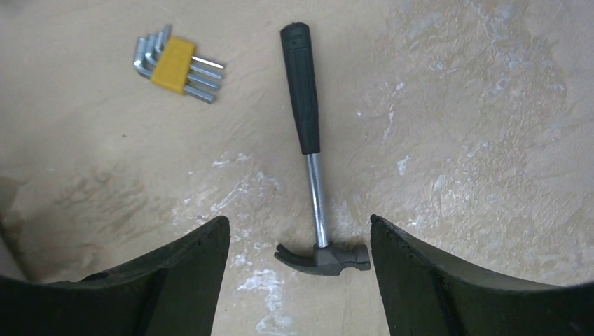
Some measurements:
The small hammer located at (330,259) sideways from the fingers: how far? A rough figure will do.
Best guess: 21 millimetres right.
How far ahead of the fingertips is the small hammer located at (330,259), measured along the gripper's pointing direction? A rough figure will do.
About 15 millimetres, forward only.
